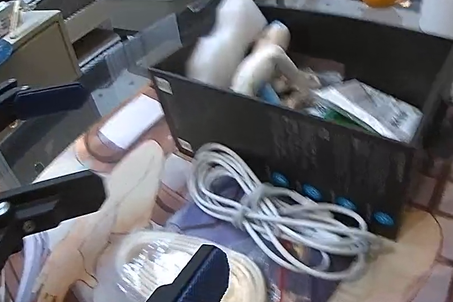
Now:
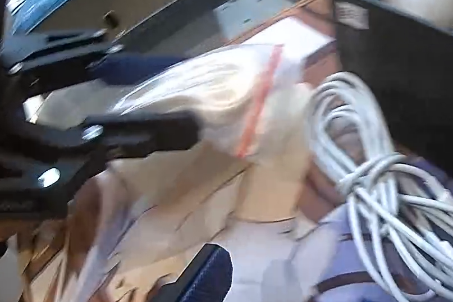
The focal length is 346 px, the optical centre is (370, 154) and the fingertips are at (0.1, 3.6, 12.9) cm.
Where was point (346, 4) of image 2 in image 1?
[159, 78]
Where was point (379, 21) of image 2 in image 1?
[176, 88]
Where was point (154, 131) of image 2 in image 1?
[59, 194]
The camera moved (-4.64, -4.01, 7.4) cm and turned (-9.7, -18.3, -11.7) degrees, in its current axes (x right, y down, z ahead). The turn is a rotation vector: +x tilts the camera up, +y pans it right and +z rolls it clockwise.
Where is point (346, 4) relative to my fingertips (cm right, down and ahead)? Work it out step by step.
In image 1: (159, 78)
Lens distortion: too large to triangulate
Depth ≈ 13.1 cm
Right of the camera ≈ -1.0 cm
Down from the camera ≈ -6.1 cm
From the fingertips = (right, down, depth) − fingertips = (-1.0, -6.1, 13.1) − (0.1, 3.6, 12.9) = (-1.1, -9.7, 0.2) cm
Is that point where the fingertips would close? no
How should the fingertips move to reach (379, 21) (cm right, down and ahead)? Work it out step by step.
In image 1: (176, 88)
Lens distortion: too large to triangulate
Depth ≈ 12.4 cm
Right of the camera ≈ 0.3 cm
Down from the camera ≈ -5.0 cm
From the fingertips = (right, down, depth) − fingertips = (0.3, -5.0, 12.4) − (0.1, 3.6, 12.9) = (0.2, -8.6, -0.5) cm
Is that point where the fingertips would close? no
